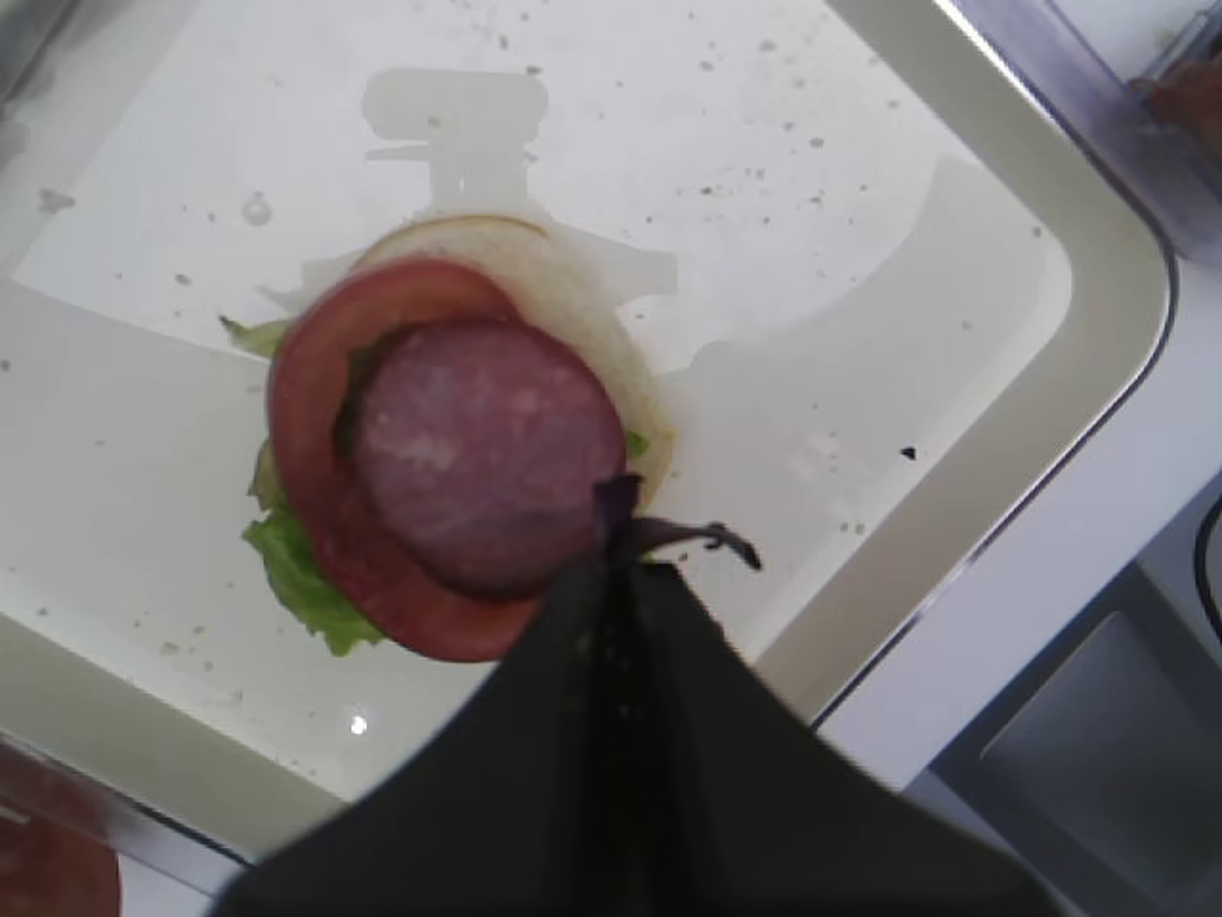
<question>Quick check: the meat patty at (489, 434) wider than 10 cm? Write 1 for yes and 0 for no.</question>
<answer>0</answer>
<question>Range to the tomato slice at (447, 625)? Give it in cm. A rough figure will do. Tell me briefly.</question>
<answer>20 cm, roughly.</answer>
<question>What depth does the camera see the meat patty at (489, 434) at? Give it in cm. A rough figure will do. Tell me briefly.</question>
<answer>19 cm from the camera.</answer>
